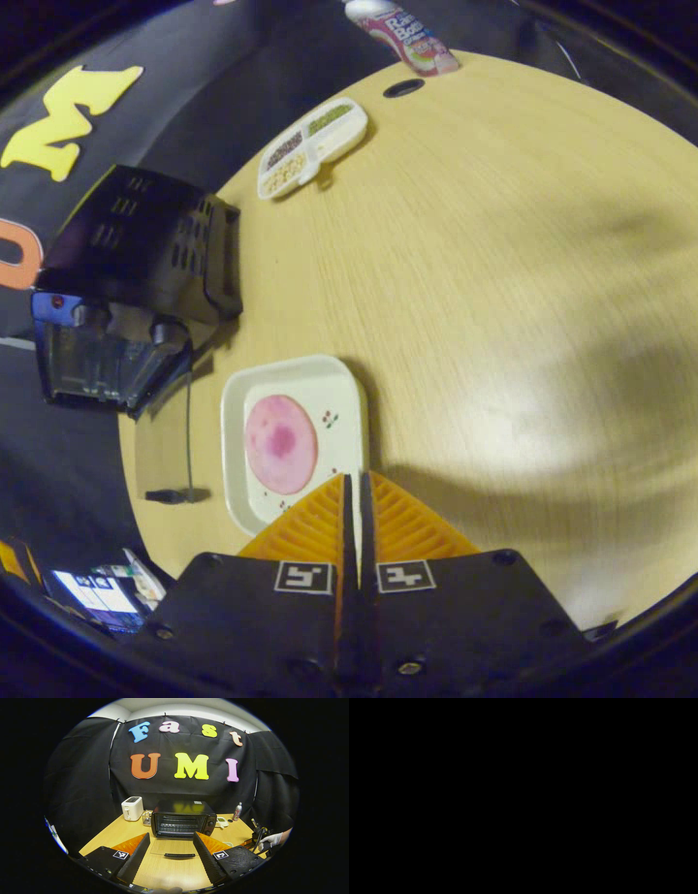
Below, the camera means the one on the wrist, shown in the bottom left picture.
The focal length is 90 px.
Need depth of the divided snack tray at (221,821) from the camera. 58.3 centimeters
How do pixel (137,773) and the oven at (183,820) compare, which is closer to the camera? the oven at (183,820)
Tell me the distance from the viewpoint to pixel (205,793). 76.8 centimeters
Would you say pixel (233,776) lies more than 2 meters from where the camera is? no
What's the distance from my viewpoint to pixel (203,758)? 70.5 centimeters
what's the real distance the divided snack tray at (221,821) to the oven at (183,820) 30.8 centimeters
